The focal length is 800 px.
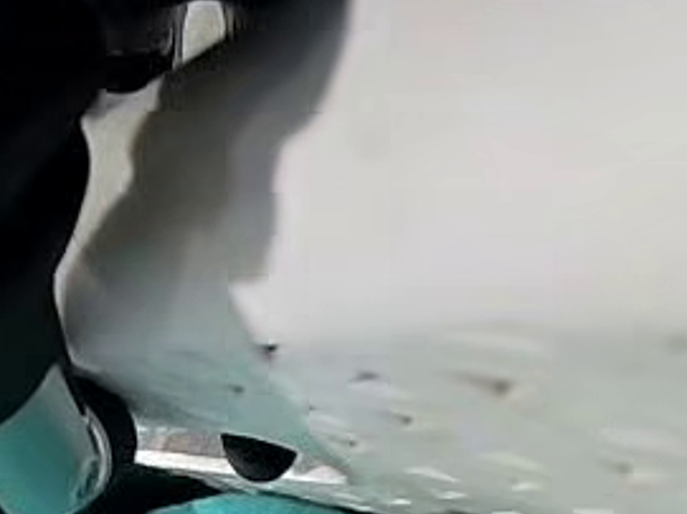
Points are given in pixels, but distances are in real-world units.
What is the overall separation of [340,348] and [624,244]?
0.075ft

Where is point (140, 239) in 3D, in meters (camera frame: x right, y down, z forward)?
(-0.020, -0.002, 0.078)

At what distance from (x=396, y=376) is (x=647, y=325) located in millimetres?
20

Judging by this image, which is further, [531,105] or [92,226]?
[92,226]

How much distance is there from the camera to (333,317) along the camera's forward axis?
0.069 m

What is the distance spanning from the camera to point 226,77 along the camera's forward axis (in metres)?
0.073

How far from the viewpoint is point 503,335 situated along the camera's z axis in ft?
0.208

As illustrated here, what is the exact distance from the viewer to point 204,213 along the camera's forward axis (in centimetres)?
7.4

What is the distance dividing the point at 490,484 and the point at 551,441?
0.016 meters

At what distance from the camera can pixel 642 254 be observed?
0.058 m

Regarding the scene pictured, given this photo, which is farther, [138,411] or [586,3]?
[138,411]

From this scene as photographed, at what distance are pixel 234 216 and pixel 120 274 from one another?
1.6 cm

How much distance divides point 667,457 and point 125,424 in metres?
0.056

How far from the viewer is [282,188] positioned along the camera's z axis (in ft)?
0.227

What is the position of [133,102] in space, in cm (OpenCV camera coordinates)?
(-2.0, -1.5, 7.8)

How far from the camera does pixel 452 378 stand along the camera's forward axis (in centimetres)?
7.1

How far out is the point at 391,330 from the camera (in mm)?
66

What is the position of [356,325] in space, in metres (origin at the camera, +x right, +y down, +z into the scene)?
(0.001, 0.006, 0.068)

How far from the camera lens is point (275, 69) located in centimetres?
7.0
